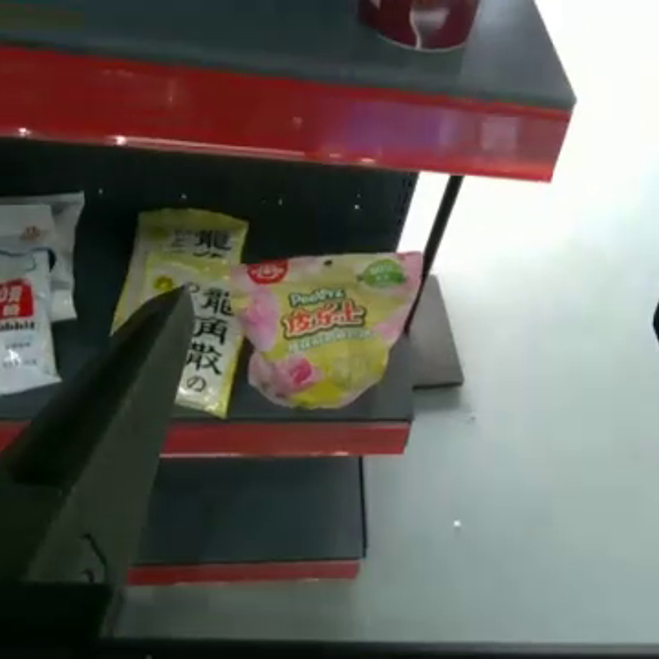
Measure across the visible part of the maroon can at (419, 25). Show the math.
Physical span ~ 5.5 cm
Edges: (370, 25), (471, 25)
Span in pixels = 471 - 370 = 101 px
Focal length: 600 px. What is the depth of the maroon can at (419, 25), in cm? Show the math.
Distance from the camera = focal length * physical span / span in pixels = 600 * 5.5 / 101 = 32.7 cm
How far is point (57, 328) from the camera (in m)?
0.667
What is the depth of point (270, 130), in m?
0.310
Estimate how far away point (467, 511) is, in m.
1.146
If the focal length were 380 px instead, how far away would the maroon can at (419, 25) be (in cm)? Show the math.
Distance from the camera = focal length * physical span / span in pixels = 380 * 5.5 / 101 = 20.7 cm
